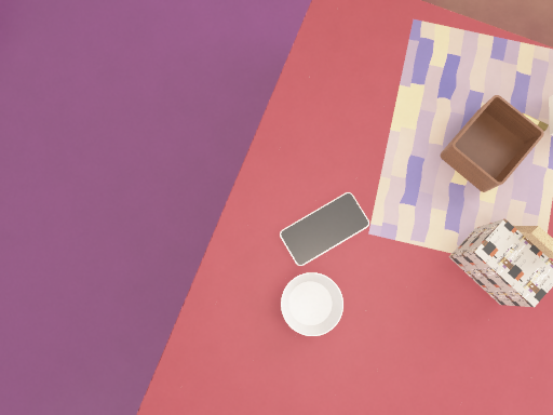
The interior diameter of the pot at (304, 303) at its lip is 100 millimetres.
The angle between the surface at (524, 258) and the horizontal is 0 deg.
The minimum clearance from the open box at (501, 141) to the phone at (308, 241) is 177 millimetres.
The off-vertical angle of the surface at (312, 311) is 90 deg.
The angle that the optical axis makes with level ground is 81 deg.
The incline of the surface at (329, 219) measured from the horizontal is 0 deg.
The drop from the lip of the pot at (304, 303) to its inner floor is 48 millimetres.
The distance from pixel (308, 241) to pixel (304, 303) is 108 millimetres.
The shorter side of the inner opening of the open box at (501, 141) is 100 millimetres.
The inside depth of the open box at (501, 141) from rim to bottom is 64 millimetres.
